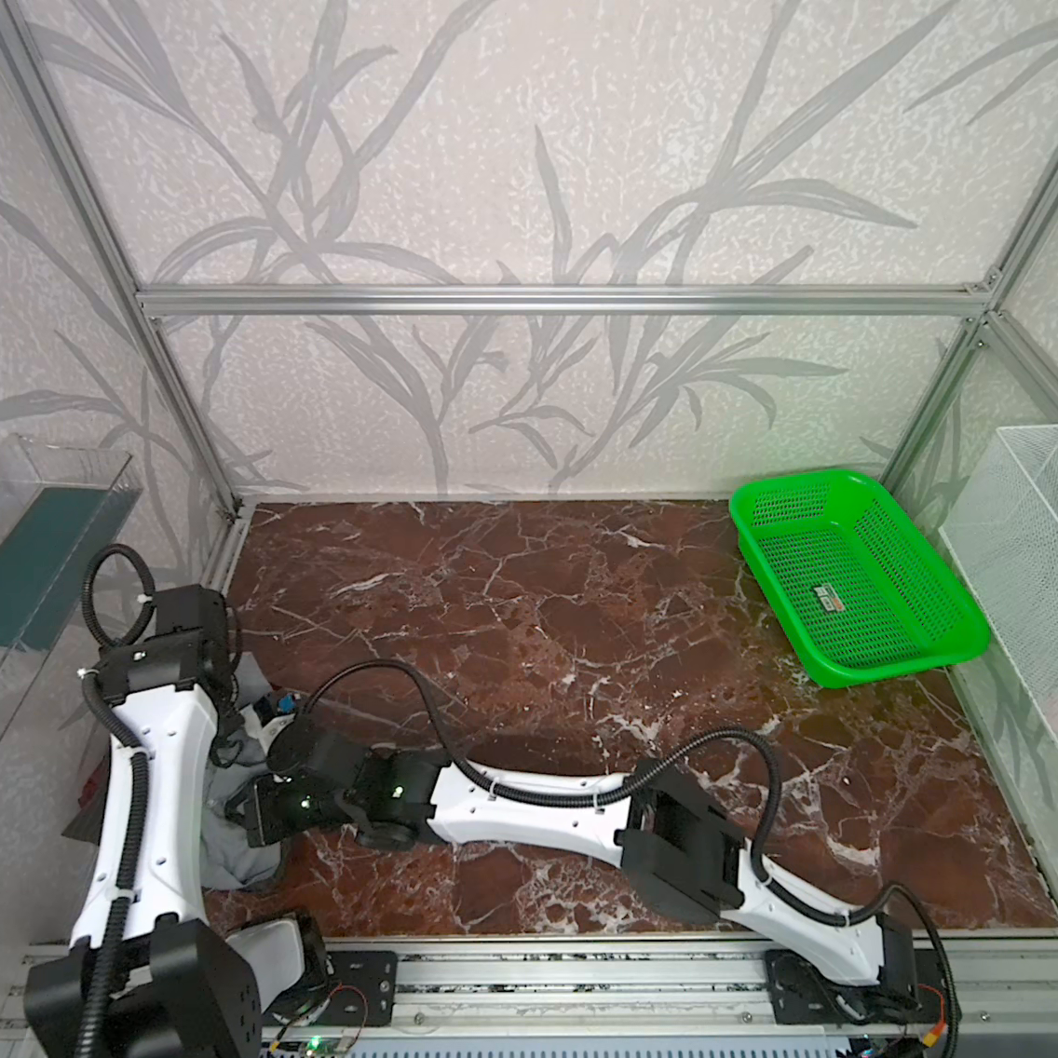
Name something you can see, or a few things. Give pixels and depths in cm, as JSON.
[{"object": "green plastic basket", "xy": [850, 589], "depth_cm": 111.5}]
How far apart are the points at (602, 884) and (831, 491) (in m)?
0.749
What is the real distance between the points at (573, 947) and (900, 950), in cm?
34.1
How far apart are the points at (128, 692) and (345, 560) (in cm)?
66.4
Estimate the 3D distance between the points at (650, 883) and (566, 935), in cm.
33.8
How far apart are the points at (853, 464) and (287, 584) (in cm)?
101.6
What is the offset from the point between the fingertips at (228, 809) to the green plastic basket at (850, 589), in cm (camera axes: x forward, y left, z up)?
35.7, -85.6, 23.0
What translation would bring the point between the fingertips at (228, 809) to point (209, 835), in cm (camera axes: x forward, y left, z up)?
-1.6, 1.4, -2.2
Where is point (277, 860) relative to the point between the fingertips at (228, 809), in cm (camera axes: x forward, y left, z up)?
0.4, -5.2, -5.7
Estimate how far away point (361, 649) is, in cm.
105.2
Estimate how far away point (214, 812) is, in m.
0.744
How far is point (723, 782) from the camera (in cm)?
91.5
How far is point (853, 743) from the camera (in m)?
0.949
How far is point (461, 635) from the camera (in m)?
1.068
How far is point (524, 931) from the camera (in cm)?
79.8
